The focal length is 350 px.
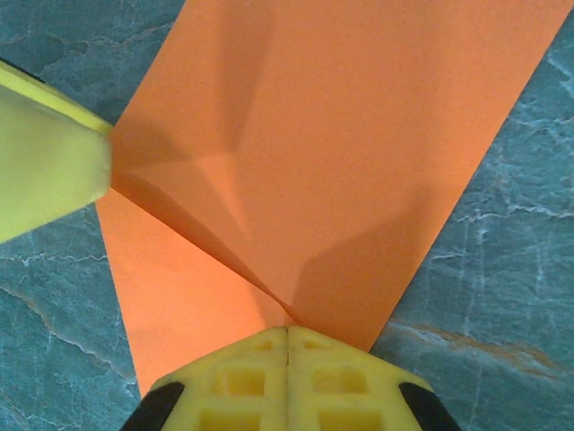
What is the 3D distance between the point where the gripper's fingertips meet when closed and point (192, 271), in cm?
3.7

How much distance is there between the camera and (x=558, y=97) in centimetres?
7.4

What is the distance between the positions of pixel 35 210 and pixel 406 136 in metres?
0.08

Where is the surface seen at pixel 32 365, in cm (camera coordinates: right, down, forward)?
(-10.1, 6.0, 13.6)

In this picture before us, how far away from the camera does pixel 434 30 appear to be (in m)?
0.08

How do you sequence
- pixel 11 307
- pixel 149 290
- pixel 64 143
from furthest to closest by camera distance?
1. pixel 11 307
2. pixel 149 290
3. pixel 64 143

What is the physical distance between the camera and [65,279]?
13.1 centimetres

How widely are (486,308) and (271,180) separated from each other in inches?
2.42

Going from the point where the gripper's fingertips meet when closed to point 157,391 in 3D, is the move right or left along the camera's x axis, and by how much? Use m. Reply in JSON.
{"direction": "left", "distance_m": 0.024}

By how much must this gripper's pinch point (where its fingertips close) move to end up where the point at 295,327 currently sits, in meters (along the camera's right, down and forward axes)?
(0.001, -0.006, -0.005)

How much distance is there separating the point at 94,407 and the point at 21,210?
0.09 metres

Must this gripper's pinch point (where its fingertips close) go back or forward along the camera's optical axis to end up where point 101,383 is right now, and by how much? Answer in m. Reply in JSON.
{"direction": "forward", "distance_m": 0.029}

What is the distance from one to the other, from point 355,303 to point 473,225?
0.03 meters

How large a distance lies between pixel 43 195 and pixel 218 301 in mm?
53

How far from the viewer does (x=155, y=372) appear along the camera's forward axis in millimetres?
111

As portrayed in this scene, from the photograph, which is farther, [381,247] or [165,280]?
[165,280]

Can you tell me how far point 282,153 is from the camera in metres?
0.10

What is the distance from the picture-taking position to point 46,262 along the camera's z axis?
5.33 inches

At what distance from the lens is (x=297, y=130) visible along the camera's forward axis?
9.6cm

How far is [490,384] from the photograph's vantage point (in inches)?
3.04

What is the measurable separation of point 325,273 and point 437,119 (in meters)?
0.05

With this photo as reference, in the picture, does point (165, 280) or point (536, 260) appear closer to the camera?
point (536, 260)

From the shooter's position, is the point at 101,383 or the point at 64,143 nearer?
the point at 64,143

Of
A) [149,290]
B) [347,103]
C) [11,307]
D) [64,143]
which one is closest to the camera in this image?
[64,143]

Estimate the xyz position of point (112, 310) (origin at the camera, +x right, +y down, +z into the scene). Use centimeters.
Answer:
(-6.2, 3.4, 12.1)

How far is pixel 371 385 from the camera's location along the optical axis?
6.5 centimetres

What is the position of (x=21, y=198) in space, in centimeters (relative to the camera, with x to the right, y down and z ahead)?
(-5.1, -0.3, 6.5)
